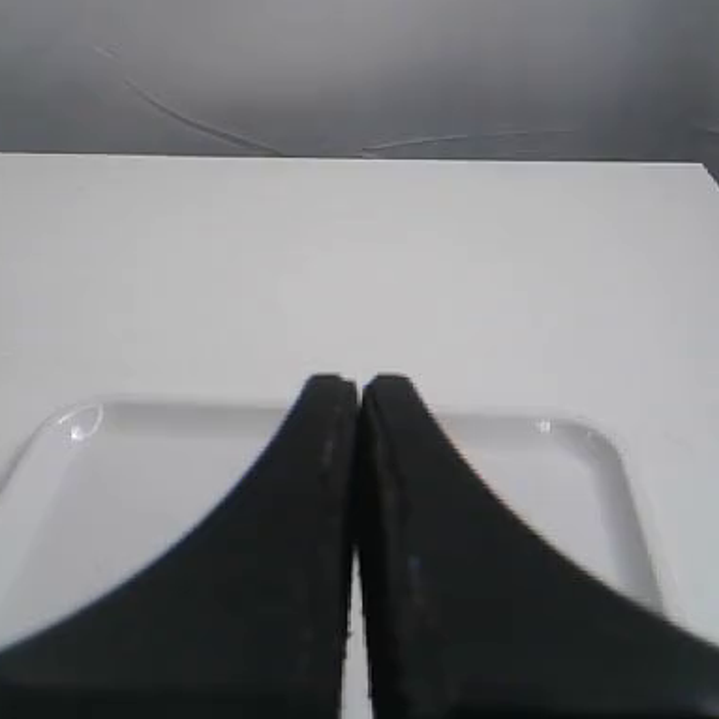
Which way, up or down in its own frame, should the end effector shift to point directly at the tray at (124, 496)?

down

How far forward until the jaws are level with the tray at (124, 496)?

22.5 cm

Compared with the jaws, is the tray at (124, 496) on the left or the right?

left

